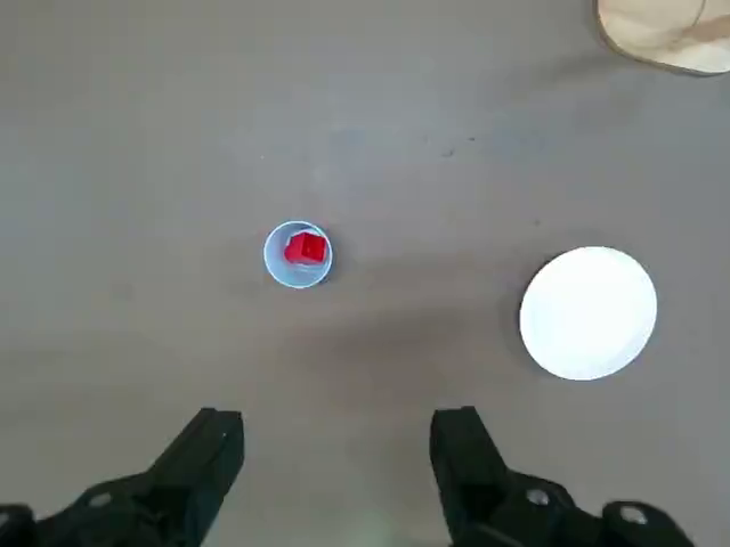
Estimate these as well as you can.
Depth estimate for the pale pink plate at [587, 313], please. 0.589 metres
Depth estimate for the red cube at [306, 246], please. 0.537 metres
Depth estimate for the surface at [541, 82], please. 0.541 metres
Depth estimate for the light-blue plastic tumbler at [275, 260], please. 0.530 metres
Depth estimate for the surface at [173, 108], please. 0.541 metres
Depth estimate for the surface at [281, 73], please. 0.535 metres
